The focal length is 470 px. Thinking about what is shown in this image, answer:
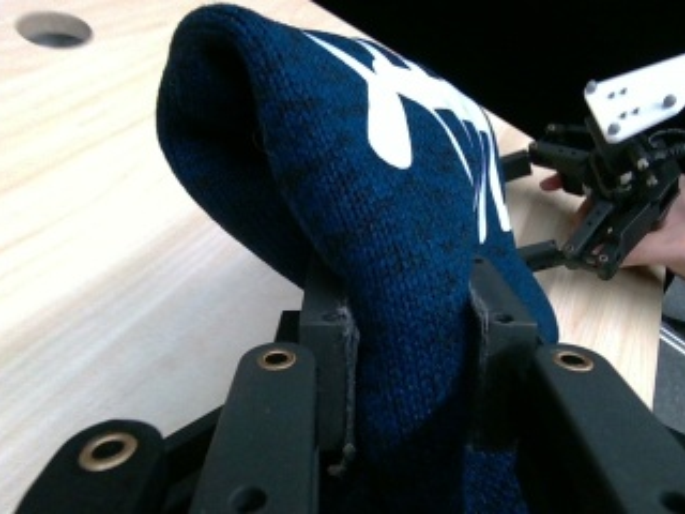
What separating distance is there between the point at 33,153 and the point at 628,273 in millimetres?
452

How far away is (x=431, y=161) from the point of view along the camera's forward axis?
103 mm

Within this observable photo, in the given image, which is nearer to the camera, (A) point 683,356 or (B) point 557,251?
(B) point 557,251

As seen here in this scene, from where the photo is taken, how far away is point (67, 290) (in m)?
0.244

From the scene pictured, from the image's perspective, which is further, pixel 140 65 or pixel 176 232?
pixel 140 65

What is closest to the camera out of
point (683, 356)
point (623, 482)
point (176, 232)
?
point (623, 482)

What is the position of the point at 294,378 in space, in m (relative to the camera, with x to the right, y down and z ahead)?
(-0.007, 0.018, 0.068)

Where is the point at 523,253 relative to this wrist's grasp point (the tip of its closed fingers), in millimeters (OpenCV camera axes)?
(114, -10, 208)

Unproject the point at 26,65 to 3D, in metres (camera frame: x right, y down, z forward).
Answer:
(-0.222, -0.135, 0.331)

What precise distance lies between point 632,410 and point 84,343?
239mm

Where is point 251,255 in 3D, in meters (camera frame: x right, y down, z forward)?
(-0.056, -0.001, 0.290)

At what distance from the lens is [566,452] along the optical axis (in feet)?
0.190

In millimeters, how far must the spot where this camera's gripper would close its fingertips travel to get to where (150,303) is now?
183

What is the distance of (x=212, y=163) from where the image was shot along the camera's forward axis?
0.124 metres

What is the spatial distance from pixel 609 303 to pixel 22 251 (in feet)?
1.307

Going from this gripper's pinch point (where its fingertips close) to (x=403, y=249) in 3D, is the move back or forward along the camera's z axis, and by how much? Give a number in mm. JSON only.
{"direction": "back", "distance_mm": 28}

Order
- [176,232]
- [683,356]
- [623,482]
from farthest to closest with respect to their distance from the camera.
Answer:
[683,356]
[176,232]
[623,482]

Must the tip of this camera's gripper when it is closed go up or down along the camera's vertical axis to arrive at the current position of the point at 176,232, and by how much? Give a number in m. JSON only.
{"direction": "up", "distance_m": 0.022}

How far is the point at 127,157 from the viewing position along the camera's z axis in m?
0.307

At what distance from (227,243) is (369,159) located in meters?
0.214

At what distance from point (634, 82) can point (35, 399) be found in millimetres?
366

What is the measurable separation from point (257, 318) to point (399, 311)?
0.194 metres

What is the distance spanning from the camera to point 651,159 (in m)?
0.277

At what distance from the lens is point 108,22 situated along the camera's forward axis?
387mm

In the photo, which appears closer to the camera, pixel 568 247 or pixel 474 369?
pixel 474 369

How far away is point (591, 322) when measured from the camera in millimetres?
343

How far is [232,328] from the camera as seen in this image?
258 millimetres
